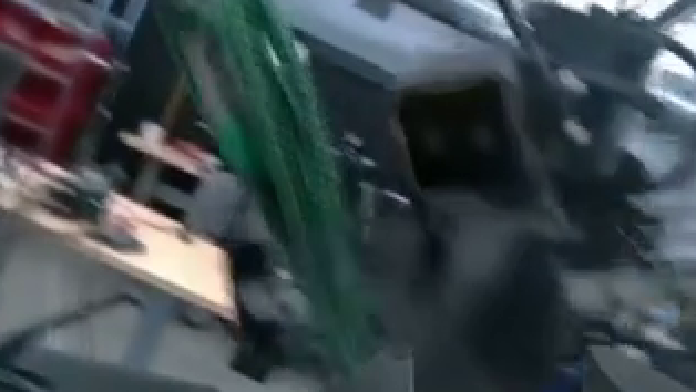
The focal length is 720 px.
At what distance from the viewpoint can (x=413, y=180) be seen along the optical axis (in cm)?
26.3

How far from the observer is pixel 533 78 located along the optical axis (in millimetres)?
256

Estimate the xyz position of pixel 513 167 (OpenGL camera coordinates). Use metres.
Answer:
(0.059, 0.010, -0.251)

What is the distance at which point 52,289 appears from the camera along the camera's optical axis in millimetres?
3436

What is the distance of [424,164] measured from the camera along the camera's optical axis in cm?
26.0

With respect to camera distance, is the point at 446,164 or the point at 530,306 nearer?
the point at 530,306

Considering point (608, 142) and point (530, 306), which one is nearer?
point (530, 306)

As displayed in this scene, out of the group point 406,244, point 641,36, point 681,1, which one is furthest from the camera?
point 681,1

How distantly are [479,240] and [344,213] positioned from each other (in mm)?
83

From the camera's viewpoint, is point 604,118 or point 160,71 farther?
point 160,71

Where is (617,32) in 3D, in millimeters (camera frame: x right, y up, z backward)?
(110, 67, -287)

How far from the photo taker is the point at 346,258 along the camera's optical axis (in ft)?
0.514

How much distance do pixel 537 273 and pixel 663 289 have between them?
4.3 centimetres

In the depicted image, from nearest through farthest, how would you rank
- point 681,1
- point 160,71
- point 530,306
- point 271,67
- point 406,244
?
point 271,67 < point 530,306 < point 406,244 < point 681,1 < point 160,71

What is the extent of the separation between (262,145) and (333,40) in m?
4.529

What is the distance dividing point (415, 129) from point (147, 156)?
461.7cm

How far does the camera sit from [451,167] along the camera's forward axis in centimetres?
25.8

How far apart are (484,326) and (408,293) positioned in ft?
0.084

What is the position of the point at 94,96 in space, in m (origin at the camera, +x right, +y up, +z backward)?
(-1.538, 0.601, -4.701)

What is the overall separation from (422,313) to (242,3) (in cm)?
10.8

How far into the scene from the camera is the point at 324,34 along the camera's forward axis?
4.581 meters

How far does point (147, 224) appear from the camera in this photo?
2376 millimetres

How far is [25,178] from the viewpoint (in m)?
2.177
